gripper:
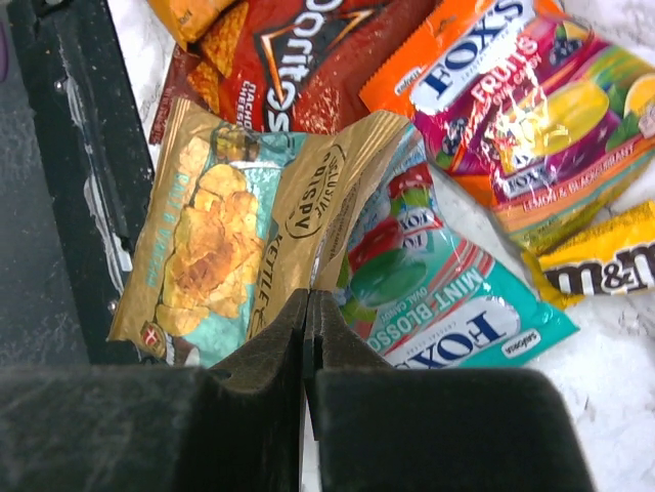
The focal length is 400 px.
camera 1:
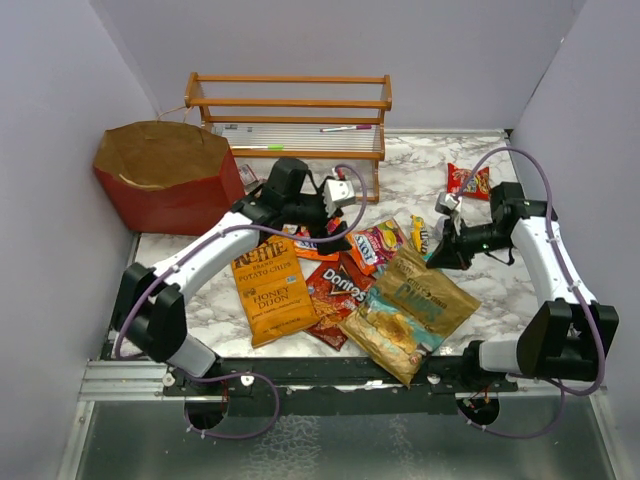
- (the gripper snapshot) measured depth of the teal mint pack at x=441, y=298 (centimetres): 23.8
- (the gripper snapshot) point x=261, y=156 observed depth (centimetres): 29.4
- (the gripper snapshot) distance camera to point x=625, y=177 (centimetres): 23.5
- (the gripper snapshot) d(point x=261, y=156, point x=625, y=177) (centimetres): 23.3
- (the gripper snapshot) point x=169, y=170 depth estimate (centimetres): 31.2
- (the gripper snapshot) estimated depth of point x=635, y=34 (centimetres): 25.3
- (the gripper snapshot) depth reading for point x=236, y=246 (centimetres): 29.4
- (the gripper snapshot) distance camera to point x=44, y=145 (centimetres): 41.8
